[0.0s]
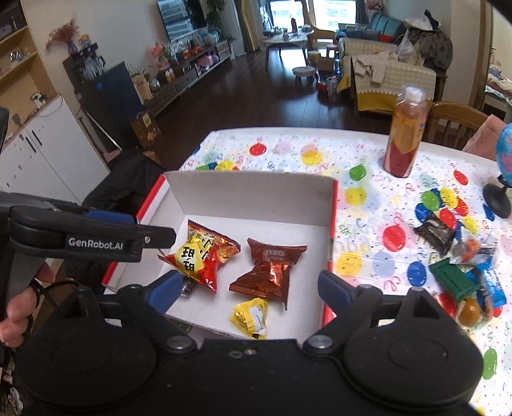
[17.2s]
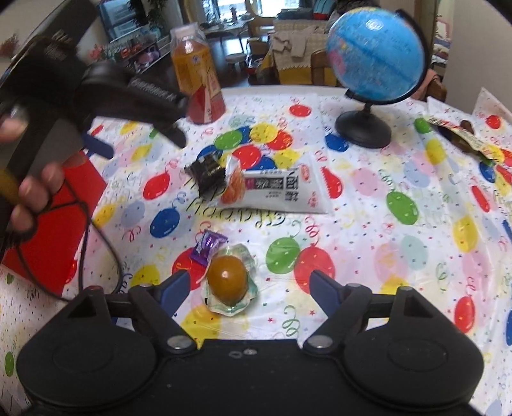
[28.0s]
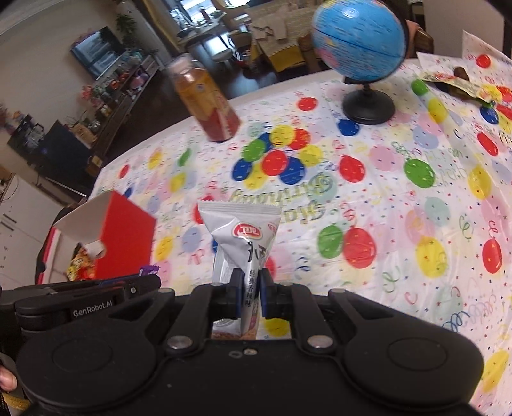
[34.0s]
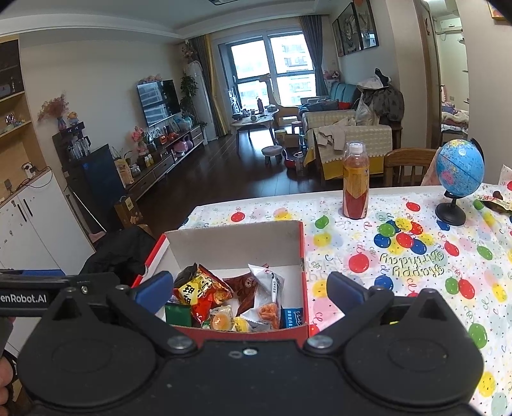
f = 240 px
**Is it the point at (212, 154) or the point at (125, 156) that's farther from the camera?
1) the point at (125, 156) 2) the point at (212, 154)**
2) the point at (212, 154)

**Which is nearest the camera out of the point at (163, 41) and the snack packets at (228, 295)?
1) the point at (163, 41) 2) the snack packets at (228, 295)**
2) the snack packets at (228, 295)

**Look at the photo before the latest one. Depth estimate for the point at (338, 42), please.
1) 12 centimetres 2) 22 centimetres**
2) 22 centimetres

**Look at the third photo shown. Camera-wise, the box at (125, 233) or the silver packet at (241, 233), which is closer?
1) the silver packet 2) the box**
1) the silver packet

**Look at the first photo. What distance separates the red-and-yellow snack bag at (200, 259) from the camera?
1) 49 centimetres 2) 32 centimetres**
2) 32 centimetres

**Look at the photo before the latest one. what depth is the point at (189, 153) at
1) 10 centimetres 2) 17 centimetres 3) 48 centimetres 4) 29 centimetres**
3) 48 centimetres

